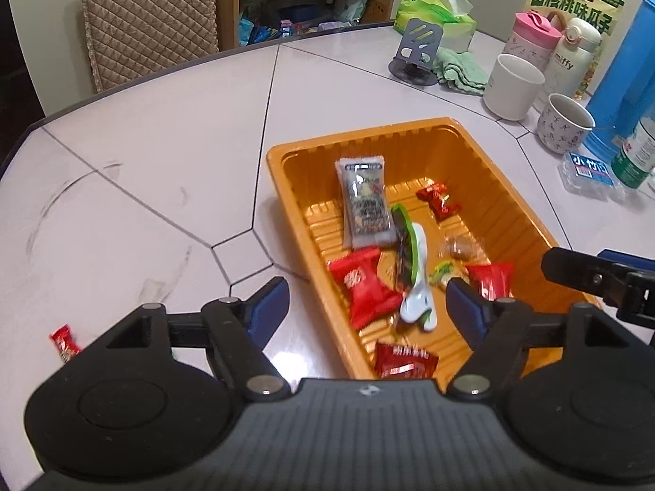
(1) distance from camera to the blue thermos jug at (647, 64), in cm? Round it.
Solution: 37 centimeters
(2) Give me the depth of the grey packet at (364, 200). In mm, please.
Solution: 322 millimeters
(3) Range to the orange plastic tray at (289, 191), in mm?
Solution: 277 millimeters
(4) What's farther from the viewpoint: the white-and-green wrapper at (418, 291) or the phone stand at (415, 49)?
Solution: the phone stand
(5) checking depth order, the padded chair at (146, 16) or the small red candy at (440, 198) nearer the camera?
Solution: the small red candy
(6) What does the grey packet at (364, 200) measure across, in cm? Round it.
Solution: 4 centimeters
